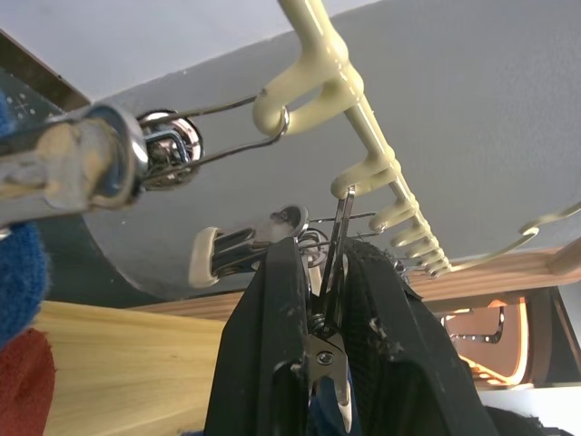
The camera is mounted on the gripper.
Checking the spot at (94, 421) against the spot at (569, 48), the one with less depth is the spot at (94, 421).
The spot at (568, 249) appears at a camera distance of 401 millimetres.
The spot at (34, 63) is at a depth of 910 millimetres.
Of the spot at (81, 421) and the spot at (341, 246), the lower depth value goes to the spot at (341, 246).
